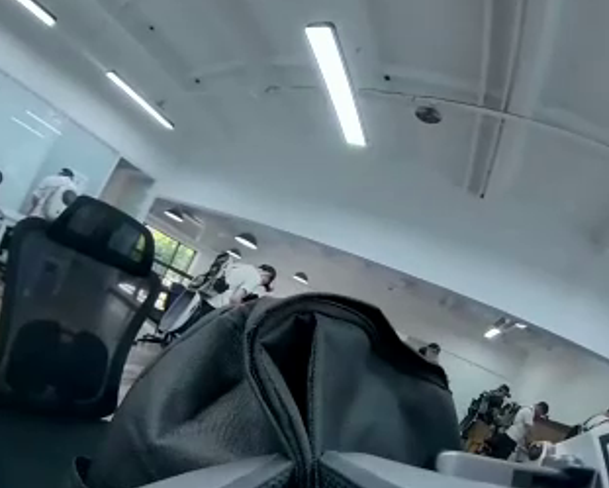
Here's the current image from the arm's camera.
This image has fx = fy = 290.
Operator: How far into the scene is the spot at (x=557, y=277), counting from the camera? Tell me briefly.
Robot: Looking through the camera, the spot at (x=557, y=277) is about 107.6 in away.
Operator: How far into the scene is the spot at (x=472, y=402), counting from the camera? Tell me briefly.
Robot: Looking through the camera, the spot at (x=472, y=402) is about 174.2 in away.
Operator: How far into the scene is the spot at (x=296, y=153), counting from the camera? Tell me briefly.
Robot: Looking through the camera, the spot at (x=296, y=153) is about 176.9 in away.
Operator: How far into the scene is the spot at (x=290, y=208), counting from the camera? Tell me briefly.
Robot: Looking through the camera, the spot at (x=290, y=208) is about 167.3 in away.
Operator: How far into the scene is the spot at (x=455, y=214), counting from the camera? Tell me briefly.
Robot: Looking through the camera, the spot at (x=455, y=214) is about 134.1 in away.
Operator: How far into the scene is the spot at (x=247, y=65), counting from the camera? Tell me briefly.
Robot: Looking through the camera, the spot at (x=247, y=65) is about 149.1 in away.
